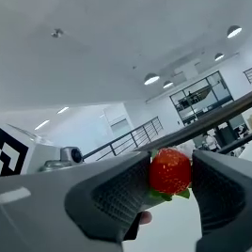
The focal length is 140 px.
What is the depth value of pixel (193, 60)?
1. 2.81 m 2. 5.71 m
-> 2. 5.71 m
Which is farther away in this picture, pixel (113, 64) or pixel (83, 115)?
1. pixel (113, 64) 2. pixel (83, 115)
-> 2. pixel (83, 115)
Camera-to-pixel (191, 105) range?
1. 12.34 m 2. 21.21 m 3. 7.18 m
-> 3. 7.18 m
